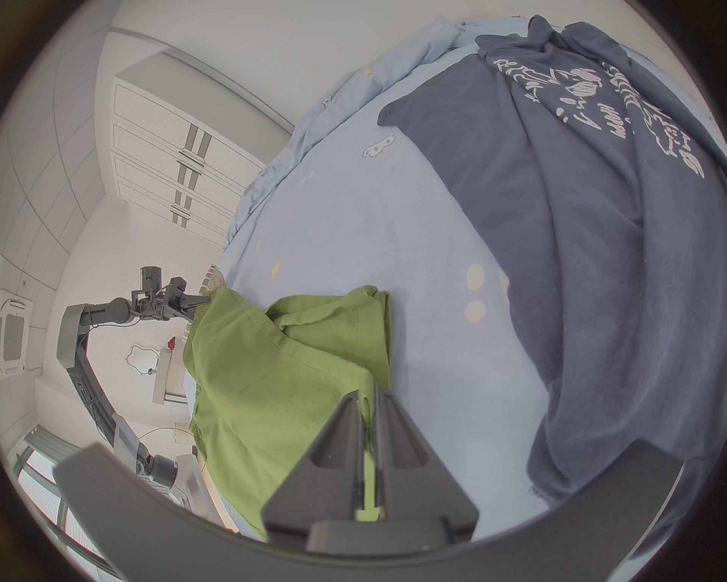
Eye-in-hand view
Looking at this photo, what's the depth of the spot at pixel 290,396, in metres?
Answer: 0.123 m
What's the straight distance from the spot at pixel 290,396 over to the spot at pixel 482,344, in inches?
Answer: 4.9 in
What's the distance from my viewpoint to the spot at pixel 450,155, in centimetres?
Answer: 13.3 cm
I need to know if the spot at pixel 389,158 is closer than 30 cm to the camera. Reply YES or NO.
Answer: YES
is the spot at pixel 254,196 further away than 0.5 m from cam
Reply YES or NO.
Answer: YES
